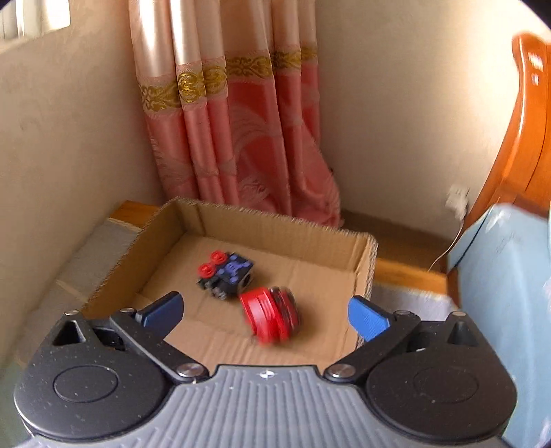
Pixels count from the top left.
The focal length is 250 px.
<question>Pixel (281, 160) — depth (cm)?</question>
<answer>Close to 61.7 cm.</answer>
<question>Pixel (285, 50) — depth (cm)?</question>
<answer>Close to 45.6 cm.</answer>
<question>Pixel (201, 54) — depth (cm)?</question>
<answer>Close to 31.1 cm.</answer>
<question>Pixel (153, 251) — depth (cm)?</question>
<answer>Close to 29.8 cm.</answer>
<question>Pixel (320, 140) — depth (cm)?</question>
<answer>Close to 90.0 cm.</answer>
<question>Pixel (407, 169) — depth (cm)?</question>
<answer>Close to 84.9 cm.</answer>
